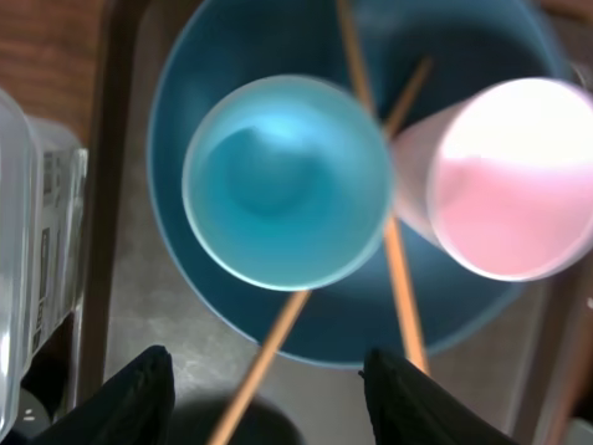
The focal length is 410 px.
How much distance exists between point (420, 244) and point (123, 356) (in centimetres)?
18.9

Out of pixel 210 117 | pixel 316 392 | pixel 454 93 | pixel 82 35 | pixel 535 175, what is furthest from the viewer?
pixel 316 392

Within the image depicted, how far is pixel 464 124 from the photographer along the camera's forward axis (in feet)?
0.51

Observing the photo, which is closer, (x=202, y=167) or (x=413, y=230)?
(x=202, y=167)

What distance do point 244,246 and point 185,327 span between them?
94mm

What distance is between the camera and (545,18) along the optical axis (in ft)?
0.79

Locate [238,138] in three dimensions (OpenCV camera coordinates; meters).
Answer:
(-0.032, -0.045, 0.217)

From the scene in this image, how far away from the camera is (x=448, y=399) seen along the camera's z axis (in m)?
0.07

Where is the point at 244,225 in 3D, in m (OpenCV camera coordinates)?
(-0.027, 0.002, 0.206)

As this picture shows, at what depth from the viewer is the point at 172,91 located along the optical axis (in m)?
0.18

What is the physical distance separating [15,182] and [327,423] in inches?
9.04

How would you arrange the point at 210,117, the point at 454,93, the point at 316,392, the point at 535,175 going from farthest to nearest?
the point at 316,392 > the point at 454,93 > the point at 535,175 > the point at 210,117

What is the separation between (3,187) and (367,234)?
12.6 centimetres

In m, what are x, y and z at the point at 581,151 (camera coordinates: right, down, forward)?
(0.112, -0.028, 0.168)

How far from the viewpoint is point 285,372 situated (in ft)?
0.83

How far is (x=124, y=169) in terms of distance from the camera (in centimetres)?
21.6

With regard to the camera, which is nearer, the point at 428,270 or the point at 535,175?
the point at 535,175

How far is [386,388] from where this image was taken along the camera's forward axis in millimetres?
82

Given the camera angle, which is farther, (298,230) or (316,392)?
(316,392)

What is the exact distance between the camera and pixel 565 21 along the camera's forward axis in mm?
244

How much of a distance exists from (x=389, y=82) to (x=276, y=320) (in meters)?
0.14

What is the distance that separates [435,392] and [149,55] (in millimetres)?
209

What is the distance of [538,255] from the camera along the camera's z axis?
173mm
